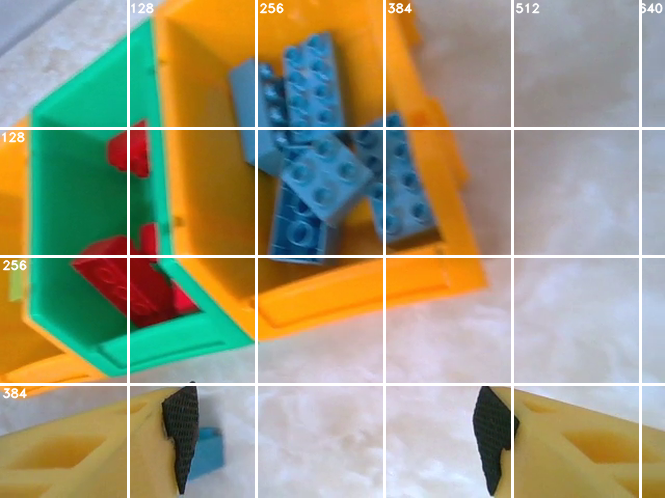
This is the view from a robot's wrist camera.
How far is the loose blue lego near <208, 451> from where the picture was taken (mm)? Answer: 244
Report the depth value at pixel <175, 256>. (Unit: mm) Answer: 181
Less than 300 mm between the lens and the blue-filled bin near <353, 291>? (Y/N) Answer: Y
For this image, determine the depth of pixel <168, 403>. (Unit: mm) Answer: 81
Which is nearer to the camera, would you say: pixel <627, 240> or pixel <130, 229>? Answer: pixel <627, 240>
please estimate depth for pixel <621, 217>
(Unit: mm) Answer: 173
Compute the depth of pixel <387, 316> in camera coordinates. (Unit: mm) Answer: 216
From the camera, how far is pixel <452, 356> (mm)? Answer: 198
